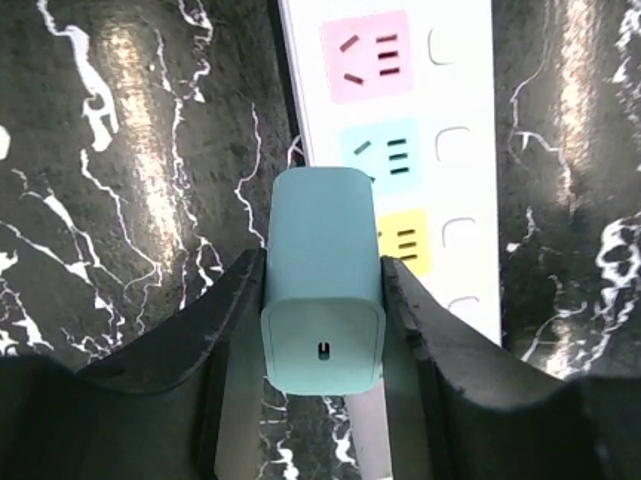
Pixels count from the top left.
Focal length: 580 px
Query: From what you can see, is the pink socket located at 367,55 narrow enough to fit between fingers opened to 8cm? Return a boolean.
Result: True
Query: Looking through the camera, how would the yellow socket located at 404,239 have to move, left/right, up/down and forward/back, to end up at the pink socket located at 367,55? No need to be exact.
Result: 2cm left, 7cm up, 3cm back.
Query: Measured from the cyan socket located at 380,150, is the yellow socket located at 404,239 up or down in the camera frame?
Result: Down.
